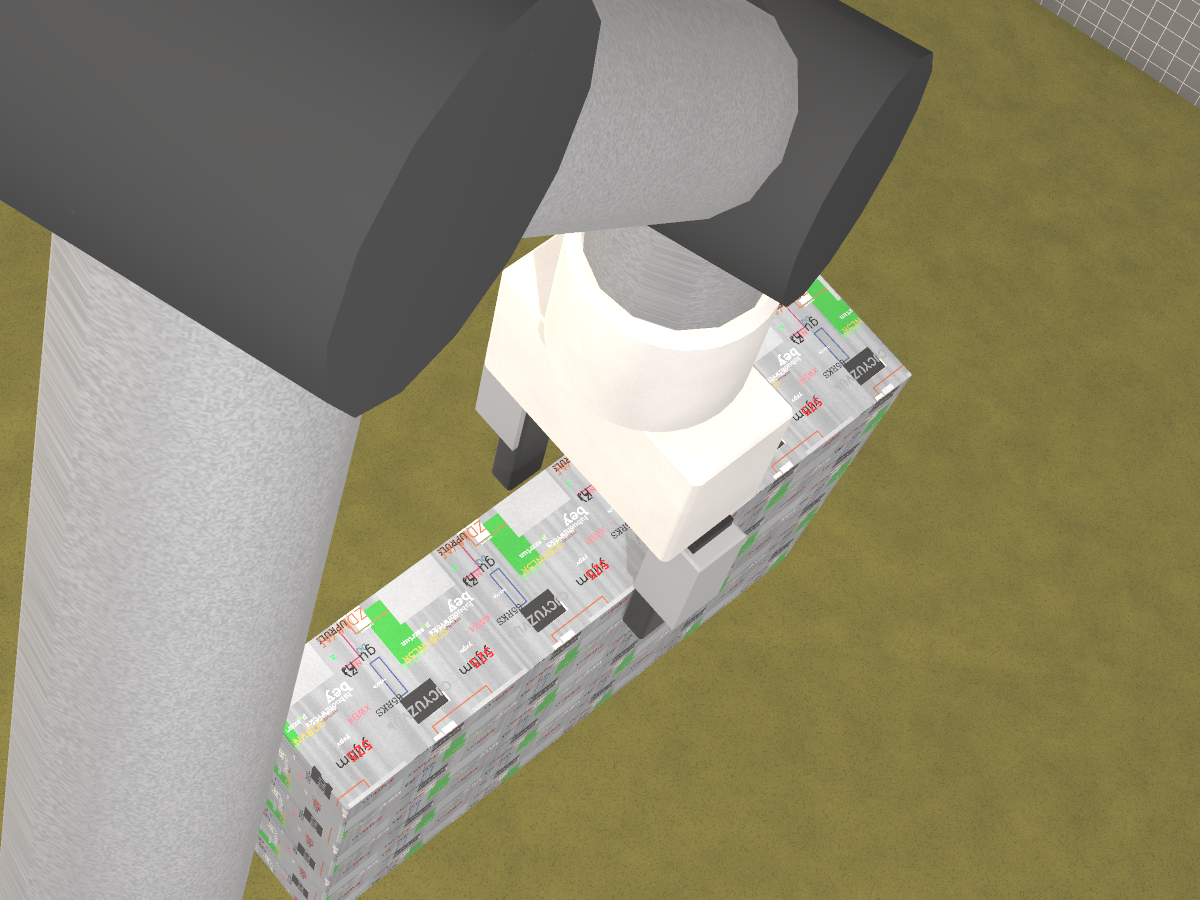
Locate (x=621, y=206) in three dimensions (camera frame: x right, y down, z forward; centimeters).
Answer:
(0.4, -5.0, 44.6)

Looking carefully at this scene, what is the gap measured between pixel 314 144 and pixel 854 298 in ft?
8.12

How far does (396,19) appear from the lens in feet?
0.98

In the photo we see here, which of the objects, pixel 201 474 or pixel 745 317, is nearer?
pixel 201 474

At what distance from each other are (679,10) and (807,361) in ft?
1.27

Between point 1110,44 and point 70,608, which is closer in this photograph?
point 70,608

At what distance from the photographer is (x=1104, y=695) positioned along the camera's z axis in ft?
7.95

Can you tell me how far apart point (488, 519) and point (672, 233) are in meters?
0.25

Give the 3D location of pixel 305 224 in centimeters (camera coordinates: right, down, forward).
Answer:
(-4.0, -3.1, 29.9)

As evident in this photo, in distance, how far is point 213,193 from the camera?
0.30 metres

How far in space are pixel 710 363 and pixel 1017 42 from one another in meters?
2.66

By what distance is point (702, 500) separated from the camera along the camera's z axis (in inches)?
26.84

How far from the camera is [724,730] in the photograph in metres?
2.28

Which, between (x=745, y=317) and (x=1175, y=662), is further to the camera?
(x=1175, y=662)

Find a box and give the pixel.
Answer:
(529, 628)

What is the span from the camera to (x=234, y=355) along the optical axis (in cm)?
34.3

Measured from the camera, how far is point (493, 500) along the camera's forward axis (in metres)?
2.40

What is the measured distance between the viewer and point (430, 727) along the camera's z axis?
757 mm
